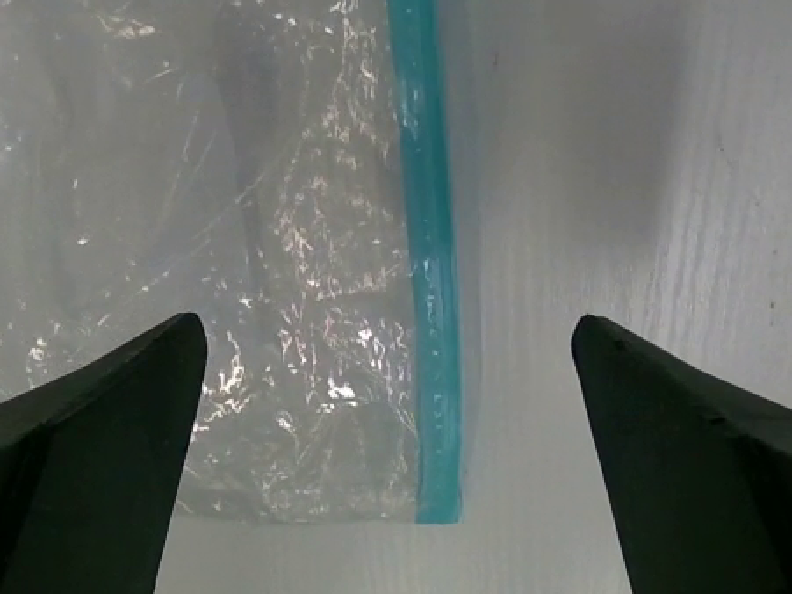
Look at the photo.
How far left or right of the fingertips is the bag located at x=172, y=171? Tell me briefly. 7.7 centimeters to the left.
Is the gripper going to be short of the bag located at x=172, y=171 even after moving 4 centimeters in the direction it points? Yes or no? Yes
